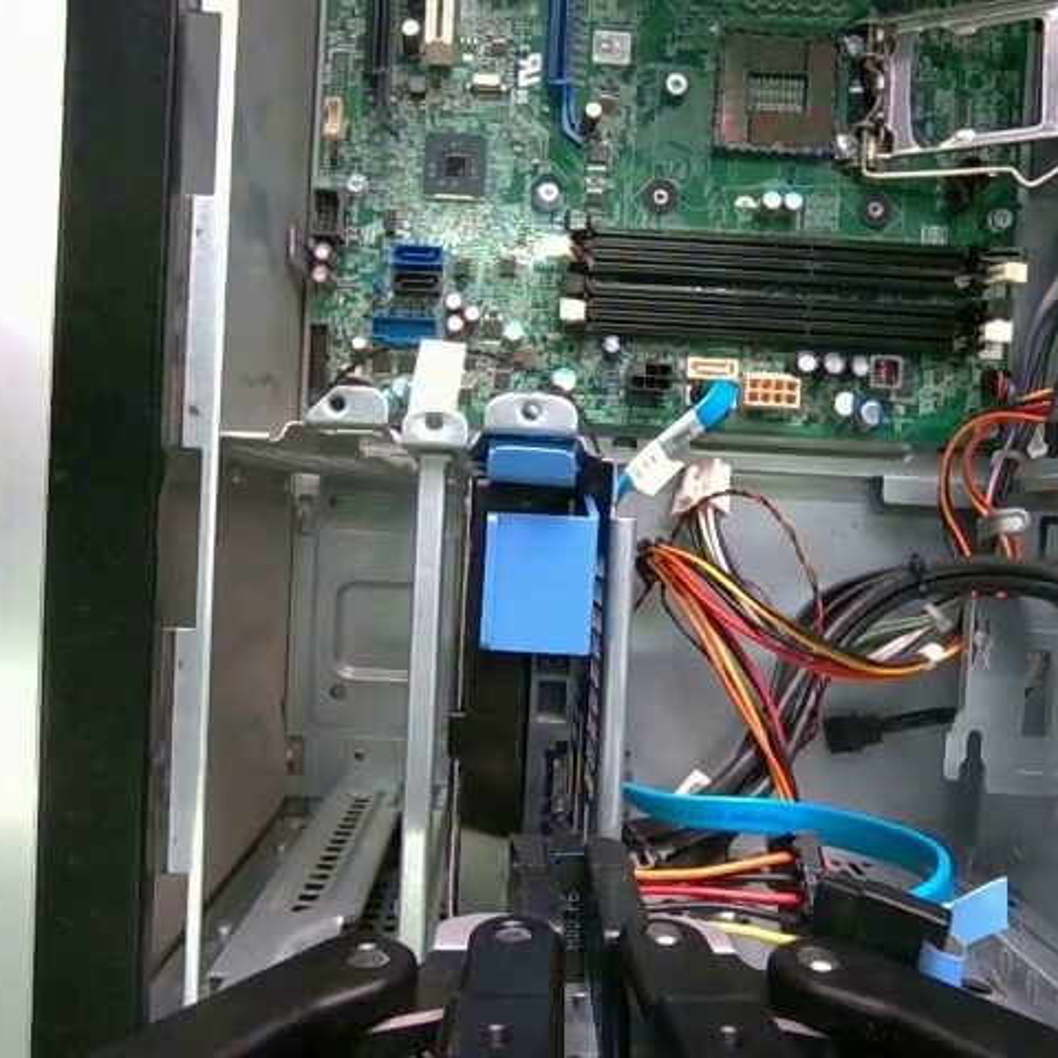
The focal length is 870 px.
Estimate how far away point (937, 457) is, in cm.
31.3
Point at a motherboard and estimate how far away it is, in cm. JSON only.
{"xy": [613, 197], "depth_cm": 30.4}
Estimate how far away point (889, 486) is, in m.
0.31
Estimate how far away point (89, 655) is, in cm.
14.9
